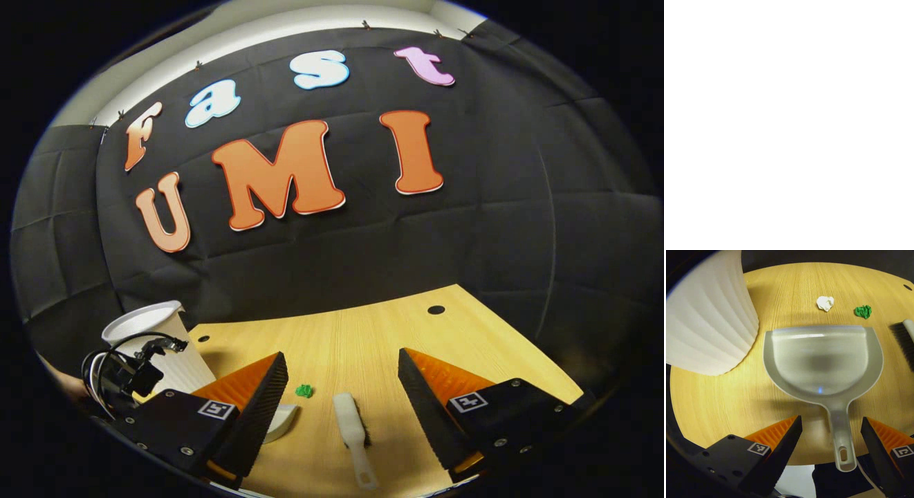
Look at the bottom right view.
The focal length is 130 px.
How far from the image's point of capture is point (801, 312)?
235 millimetres

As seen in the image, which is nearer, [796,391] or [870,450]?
[870,450]

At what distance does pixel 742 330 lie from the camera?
0.561 feet

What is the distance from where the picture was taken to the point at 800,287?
9.93 inches

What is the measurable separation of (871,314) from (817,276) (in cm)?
20.9

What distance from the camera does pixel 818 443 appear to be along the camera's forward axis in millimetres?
188

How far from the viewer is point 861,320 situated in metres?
0.222

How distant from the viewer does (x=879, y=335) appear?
8.34 inches

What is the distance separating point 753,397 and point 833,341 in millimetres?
182

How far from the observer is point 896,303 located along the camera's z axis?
220mm

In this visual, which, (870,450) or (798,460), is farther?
(798,460)

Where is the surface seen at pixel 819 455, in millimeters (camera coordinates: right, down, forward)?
(40, 174, 183)

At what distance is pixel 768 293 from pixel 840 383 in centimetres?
30.2

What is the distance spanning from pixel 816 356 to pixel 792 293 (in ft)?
0.657

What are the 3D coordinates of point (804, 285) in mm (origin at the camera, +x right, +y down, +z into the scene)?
(14, -263, 252)

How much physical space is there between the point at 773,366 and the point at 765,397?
0.059 meters

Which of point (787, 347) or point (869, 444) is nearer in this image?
point (869, 444)

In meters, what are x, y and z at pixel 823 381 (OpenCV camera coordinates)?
(0.055, 0.015, 0.201)

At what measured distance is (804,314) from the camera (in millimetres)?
234

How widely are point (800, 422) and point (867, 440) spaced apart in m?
0.079

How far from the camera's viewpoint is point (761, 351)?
0.735 ft
